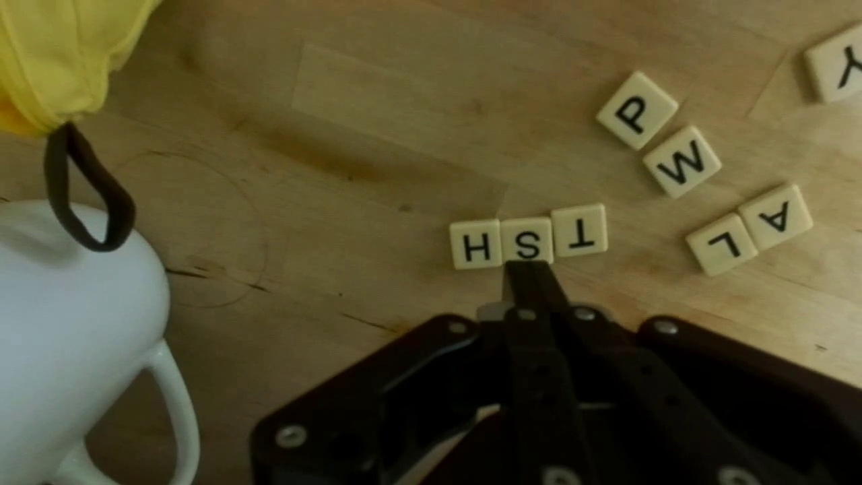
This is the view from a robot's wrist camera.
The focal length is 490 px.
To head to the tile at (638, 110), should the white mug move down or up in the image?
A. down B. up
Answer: B. up
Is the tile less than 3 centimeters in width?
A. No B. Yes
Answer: B. Yes
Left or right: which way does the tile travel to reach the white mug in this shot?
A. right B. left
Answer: B. left
